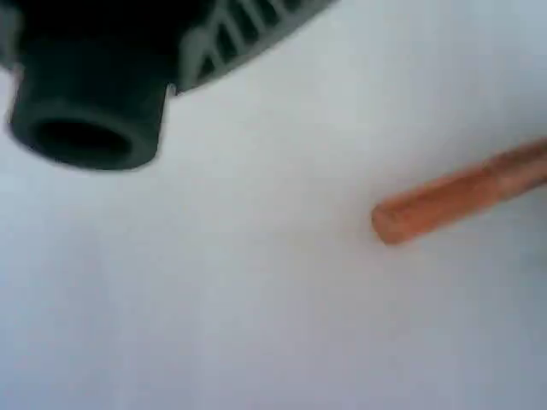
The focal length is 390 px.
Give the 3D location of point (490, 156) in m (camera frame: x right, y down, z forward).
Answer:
(0.092, -0.017, 0.161)

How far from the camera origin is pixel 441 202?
16.1 centimetres

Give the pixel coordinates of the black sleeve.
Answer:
[86, 128]

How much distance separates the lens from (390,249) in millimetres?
177

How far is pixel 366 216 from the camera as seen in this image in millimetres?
176

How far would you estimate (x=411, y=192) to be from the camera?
0.552ft

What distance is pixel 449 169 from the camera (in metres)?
0.165

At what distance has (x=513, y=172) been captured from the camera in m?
0.155

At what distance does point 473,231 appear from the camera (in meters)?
0.168

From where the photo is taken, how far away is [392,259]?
0.177 meters
